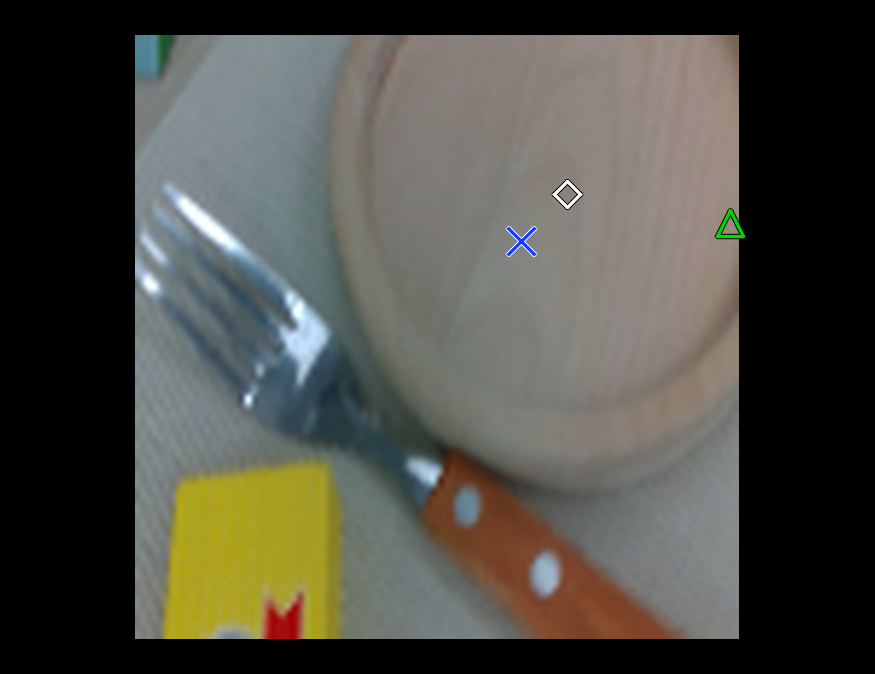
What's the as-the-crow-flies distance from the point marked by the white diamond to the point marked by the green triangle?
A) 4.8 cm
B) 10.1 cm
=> A
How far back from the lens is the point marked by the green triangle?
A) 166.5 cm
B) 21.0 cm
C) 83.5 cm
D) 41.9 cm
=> B
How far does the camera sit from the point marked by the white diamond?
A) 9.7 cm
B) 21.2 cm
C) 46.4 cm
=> B
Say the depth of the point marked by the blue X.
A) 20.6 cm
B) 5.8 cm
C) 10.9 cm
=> A
